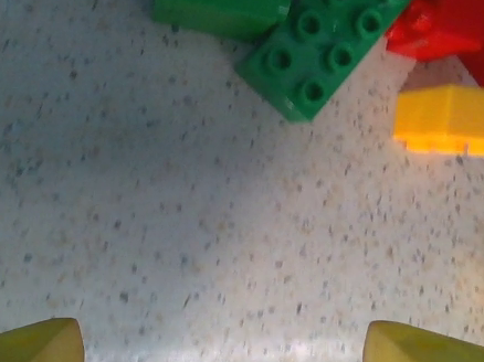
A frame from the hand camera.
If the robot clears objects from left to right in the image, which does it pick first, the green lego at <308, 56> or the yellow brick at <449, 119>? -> the green lego
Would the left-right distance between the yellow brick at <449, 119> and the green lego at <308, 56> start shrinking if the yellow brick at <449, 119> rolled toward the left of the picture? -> yes
